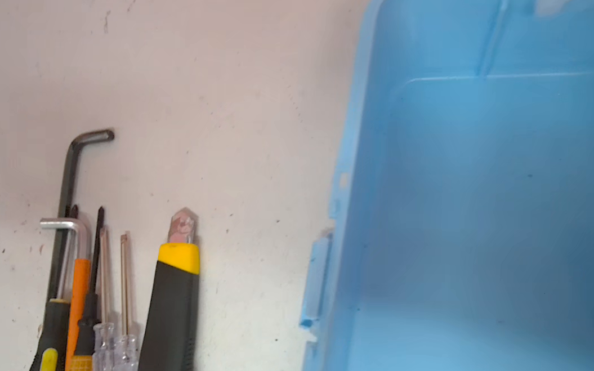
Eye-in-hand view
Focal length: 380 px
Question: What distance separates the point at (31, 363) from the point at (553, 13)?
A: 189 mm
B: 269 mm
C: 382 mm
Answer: C

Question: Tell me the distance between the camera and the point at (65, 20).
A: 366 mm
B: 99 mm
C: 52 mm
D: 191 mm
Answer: A

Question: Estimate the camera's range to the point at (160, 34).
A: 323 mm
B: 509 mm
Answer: A

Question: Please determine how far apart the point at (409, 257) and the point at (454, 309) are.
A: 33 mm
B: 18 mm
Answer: A

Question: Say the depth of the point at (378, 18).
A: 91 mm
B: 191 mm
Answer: B

